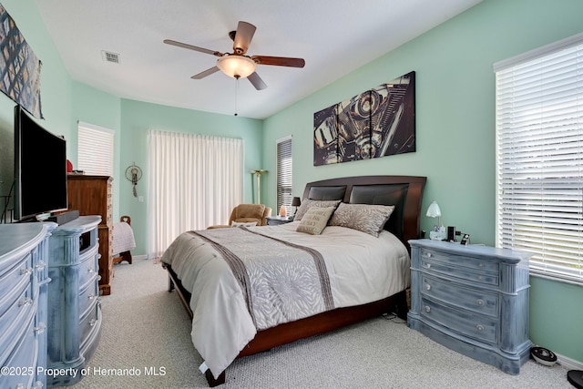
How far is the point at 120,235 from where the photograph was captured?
14.1 feet

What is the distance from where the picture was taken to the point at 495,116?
7.70ft

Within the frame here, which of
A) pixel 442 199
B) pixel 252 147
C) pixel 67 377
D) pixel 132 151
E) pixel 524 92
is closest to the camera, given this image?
pixel 67 377

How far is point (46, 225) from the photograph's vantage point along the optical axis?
129cm

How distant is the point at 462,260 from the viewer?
6.98ft

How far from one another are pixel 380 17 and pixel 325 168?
2200mm

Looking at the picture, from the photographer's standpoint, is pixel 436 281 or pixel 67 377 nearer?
pixel 67 377

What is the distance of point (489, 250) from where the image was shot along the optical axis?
2100 millimetres

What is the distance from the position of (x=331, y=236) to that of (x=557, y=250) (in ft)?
5.88

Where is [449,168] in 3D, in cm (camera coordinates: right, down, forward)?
(155, -26, 268)

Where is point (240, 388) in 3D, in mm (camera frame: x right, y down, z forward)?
(-321, 1208, 1704)

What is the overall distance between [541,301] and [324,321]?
164cm

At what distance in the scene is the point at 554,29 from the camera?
6.63 ft

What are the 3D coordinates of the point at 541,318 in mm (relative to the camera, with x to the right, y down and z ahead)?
(1883, 933, 2061)

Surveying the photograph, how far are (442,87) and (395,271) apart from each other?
6.21ft

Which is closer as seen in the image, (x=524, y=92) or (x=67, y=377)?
(x=67, y=377)

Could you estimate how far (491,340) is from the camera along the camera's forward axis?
194cm

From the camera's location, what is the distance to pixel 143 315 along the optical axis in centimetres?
273

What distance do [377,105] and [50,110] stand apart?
12.3 ft

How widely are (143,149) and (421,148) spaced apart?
474cm

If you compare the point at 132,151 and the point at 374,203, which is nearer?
the point at 374,203

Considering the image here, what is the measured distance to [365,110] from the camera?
3.57 meters

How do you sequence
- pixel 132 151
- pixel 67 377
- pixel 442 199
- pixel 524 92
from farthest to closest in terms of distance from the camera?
pixel 132 151, pixel 442 199, pixel 524 92, pixel 67 377
